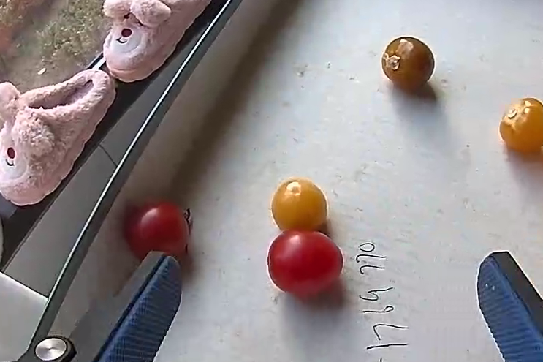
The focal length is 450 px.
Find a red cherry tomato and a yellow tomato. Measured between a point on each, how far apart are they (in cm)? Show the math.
Red cherry tomato: pixel (159, 228), depth ~ 14.4 cm
Yellow tomato: pixel (297, 205), depth ~ 15.1 cm
Difference in the image plane ~ 4.7 cm
Depth difference = 15.1 - 14.4 = 0.7 cm
Straight-line distance = sqrt(difference in the image plane**2 + depth difference**2) = sqrt(4.7**2 + 0.7**2) = 4.8 cm
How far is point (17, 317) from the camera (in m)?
0.394
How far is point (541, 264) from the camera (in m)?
0.151
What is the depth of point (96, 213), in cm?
13.2
